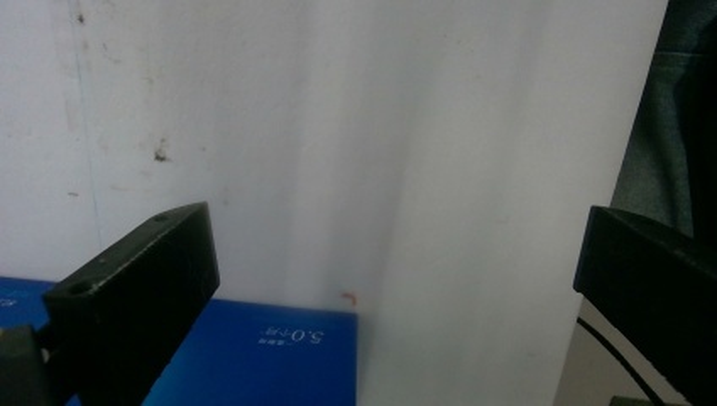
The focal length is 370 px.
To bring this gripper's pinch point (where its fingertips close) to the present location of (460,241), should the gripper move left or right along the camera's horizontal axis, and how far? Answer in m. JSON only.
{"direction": "right", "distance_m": 0.051}

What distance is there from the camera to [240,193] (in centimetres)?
20.8

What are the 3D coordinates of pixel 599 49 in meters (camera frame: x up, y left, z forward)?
(0.080, -0.125, 0.189)

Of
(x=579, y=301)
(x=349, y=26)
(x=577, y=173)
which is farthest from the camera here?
(x=579, y=301)

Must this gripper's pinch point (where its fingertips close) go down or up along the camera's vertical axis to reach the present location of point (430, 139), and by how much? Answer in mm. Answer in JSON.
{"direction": "up", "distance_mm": 42}

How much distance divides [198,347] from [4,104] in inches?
6.54

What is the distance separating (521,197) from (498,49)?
0.082 metres

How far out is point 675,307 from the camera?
0.227 feet

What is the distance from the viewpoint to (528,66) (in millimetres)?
191

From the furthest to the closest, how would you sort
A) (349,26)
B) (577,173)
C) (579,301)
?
(579,301) → (577,173) → (349,26)

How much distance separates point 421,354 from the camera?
0.783ft

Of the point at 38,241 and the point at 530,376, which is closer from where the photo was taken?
the point at 38,241

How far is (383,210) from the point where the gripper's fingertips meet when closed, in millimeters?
98

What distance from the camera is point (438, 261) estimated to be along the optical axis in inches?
8.68

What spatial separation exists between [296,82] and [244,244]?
0.320 ft

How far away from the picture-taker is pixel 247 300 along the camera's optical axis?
0.227 m

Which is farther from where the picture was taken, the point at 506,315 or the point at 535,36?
the point at 506,315

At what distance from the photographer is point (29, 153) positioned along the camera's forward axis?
202 millimetres

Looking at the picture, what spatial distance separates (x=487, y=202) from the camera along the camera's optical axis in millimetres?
211

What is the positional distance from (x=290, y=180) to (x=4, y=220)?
16.9 cm

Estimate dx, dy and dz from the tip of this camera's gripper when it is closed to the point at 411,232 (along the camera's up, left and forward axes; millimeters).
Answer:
(-10, -21, 102)

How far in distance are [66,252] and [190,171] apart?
0.308 feet

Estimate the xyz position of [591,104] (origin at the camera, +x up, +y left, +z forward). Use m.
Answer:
(0.053, -0.125, 0.196)

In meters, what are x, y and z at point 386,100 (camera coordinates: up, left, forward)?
(0.055, -0.015, 0.195)

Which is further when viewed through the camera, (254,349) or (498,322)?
(498,322)

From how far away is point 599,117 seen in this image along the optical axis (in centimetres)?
19.8

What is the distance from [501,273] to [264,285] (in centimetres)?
14.4
